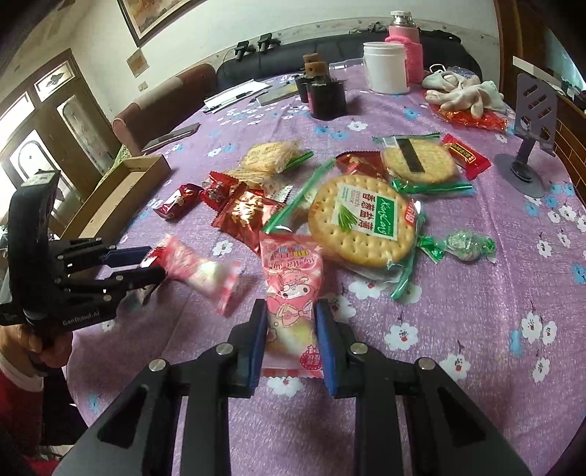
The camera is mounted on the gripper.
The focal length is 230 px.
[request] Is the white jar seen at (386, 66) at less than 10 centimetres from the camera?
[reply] No
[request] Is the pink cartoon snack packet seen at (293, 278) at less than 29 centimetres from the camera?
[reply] Yes
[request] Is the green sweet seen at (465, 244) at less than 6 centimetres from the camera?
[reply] No
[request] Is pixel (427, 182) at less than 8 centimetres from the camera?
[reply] No
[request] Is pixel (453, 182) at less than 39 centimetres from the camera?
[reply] Yes
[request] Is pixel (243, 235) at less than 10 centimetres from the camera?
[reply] No
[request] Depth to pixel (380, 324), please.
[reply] Approx. 12.5 centimetres
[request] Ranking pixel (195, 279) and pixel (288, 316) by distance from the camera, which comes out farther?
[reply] Pixel (195, 279)
